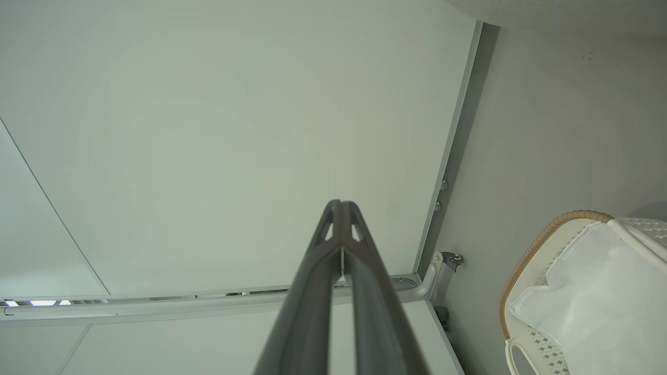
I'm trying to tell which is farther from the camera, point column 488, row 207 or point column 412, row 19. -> point column 488, row 207
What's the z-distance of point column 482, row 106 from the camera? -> 70.6 cm
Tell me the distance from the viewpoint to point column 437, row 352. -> 74.9 cm
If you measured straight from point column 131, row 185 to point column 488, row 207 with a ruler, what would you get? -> 97.2 cm
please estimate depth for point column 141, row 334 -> 73.5 cm
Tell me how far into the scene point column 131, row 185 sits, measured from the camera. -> 68.1 cm
